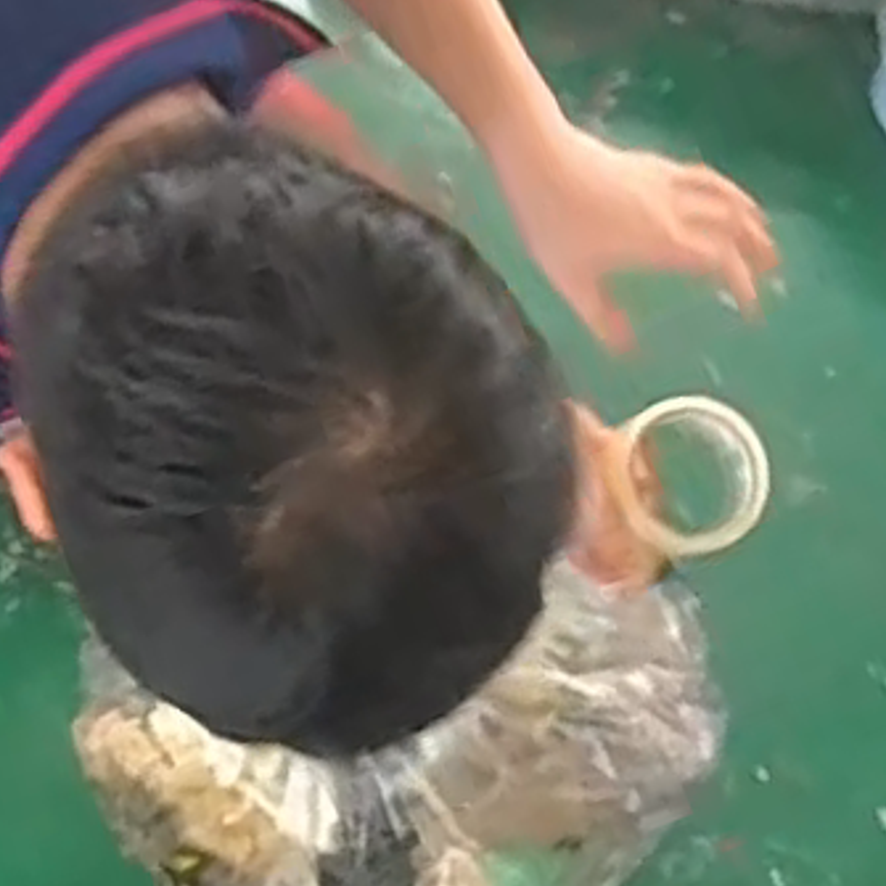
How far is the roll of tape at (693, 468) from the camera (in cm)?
94.7
